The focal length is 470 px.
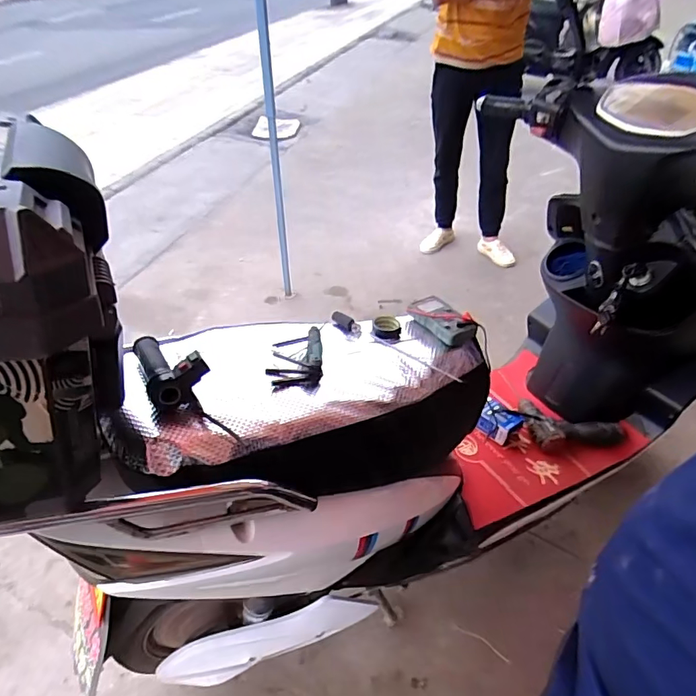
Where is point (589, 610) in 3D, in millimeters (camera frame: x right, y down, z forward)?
(170, 189, 332)

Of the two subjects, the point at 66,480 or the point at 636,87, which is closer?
the point at 66,480

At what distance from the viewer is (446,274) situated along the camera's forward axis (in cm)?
230.4

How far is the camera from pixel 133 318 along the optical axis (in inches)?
78.34

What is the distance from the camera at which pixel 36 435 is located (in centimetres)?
33.5

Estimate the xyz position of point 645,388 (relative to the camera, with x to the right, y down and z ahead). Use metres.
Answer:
(0.640, 0.098, 1.084)

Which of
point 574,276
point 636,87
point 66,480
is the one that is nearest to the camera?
point 66,480

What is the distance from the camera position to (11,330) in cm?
28.5

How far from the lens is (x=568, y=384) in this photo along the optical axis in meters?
1.15

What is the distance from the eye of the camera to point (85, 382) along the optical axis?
0.36 metres

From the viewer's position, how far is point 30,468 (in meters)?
0.35

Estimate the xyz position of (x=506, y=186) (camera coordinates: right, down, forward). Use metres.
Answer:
(0.708, -0.718, 2.330)

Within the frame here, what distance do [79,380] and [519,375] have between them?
114.8 centimetres

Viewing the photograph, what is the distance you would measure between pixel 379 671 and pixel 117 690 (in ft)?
2.03

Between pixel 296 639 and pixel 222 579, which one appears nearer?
pixel 222 579

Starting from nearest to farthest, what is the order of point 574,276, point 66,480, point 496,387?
point 66,480, point 574,276, point 496,387

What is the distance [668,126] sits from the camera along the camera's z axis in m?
0.75

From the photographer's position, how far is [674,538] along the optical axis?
261mm

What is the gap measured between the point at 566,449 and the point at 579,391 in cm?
14.1

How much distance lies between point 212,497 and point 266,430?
0.11 metres

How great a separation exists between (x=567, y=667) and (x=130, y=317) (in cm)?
198.8

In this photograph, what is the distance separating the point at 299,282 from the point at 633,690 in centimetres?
206.6

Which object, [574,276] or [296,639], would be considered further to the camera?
[574,276]
